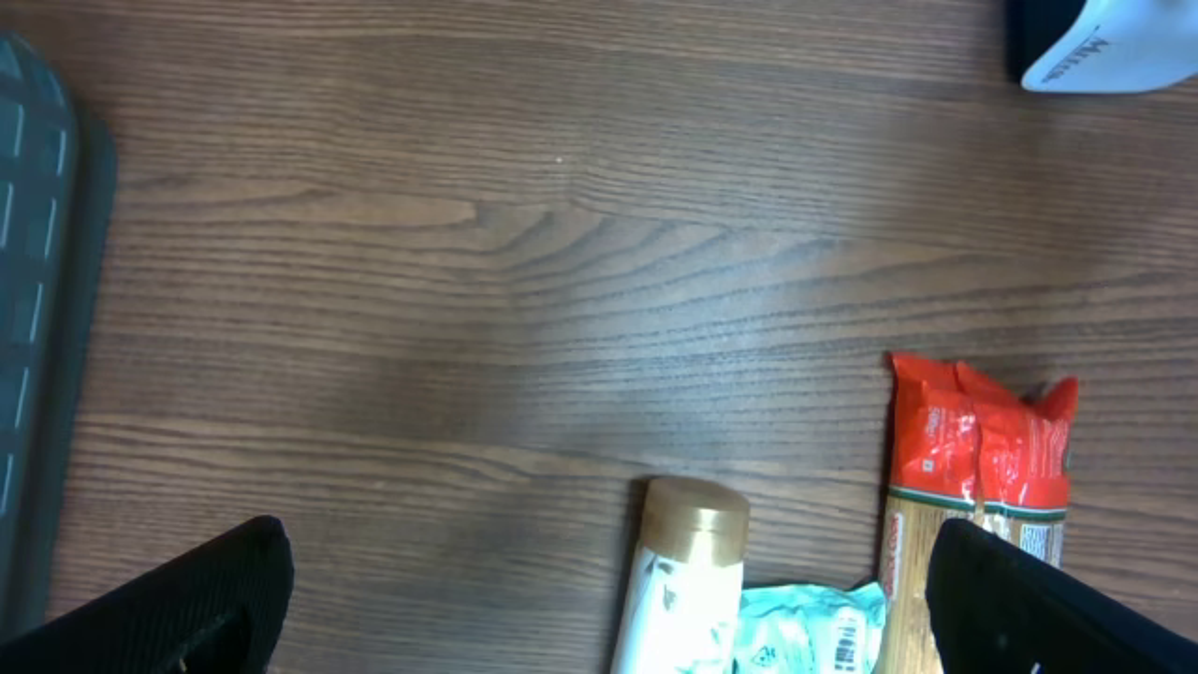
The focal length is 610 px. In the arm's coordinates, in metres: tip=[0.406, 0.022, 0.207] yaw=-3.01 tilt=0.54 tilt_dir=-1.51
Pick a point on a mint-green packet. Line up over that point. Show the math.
Mint-green packet: pixel (809, 626)
Where the gripper would land: (579, 440)
Offset right in the picture: about 0.107 m
Offset up in the picture: about -0.083 m
Picture right, in the arm's axes = (cos(yaw), sin(yaw)) = (cos(-3.01), sin(-3.01)) = (-0.991, -0.131)
Picture up, in the arm's axes = (-sin(yaw), cos(yaw)) = (0.131, -0.991)
Move = offset right * picture right + offset up * picture up = 0.107 * (-0.991, -0.131) + (-0.083) * (0.131, -0.991) = (-0.117, 0.068) m
New position = tip + move = (0.406, 0.022) + (-0.117, 0.068) = (0.289, 0.090) m
Length of the move = sqrt((-0.117)^2 + 0.068^2) = 0.135 m
Already lined up (within 0.02 m)? 0.135 >= 0.02, so no
